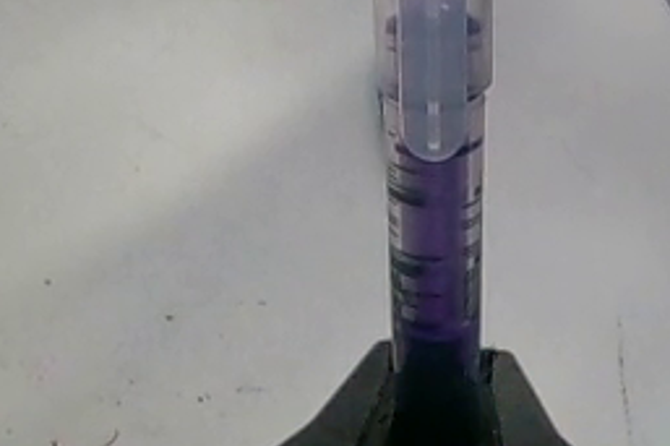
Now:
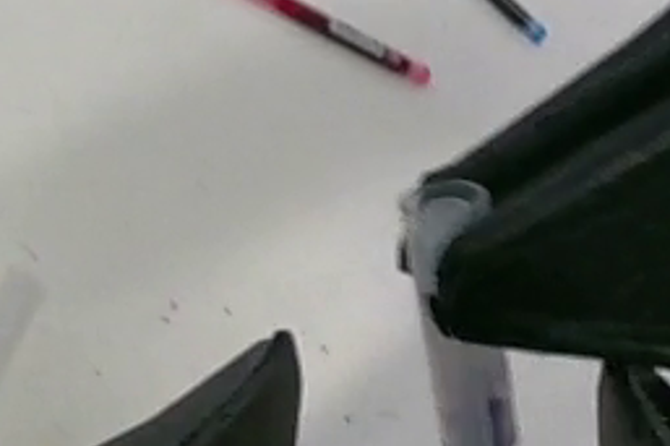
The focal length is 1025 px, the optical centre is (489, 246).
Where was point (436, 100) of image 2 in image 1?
[293, 7]
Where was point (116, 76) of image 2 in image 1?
out of view
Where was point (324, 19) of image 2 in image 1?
out of view
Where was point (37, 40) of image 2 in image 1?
out of view
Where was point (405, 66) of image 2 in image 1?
out of view
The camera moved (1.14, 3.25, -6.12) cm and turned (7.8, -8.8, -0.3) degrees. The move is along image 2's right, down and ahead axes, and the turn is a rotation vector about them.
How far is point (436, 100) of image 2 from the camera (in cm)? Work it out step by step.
Same point in image 1: (293, 7)
Lens distortion: small
Corrected for the turn = (293, 7) rotated by (-7.8, 8.8, 0.3) degrees = (456, 153)
Parallax in y = 153 − 100 = 53 px
Pixels from centre = 153 − 246 = -93 px
Depth = (focal length × move down − pixels from centre × move ahead) / parallax = (1025 × 3.25 − (-93) × (-6.12)) / 53 = (3331.25 − 569.16) / 53 = 2762.09 / 53 = 52.1 cm
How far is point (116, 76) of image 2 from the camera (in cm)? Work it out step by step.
Same point in image 1: out of view, so can't triangulate
Estimated depth ≈ 42.5 cm
